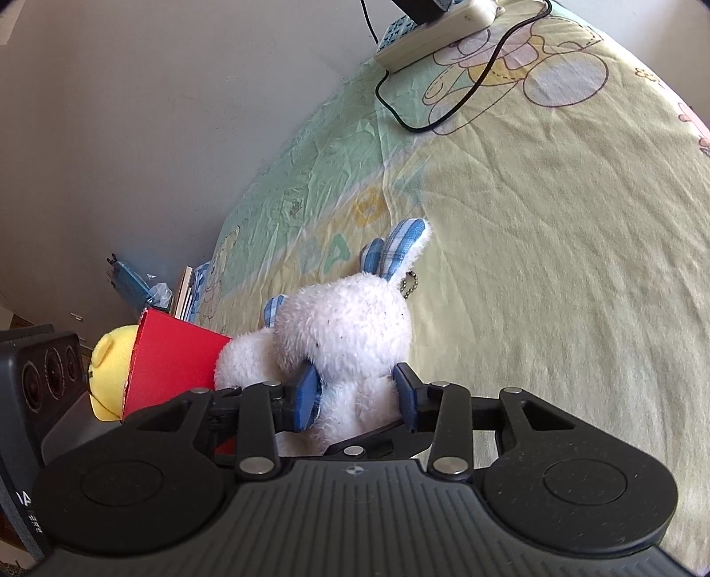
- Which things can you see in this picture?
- There is a white fluffy plush toy, a red box-like object, a yellow object, a power strip with a black cable, a cloth with cartoon prints and a black gripper.
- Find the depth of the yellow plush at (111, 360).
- 23.3 centimetres, roughly.
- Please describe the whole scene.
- A black gripper is at a fluffy white plush toy resting on a pale cloth with cartoon drawings. A red box-like object and something yellow are off to the left, and a power strip with a black cable lies at the far end of the cloth. A plain grey wall is behind.
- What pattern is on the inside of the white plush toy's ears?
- The ears have a blue and white checked pattern inside.
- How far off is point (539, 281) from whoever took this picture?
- It's 14.0 centimetres away.
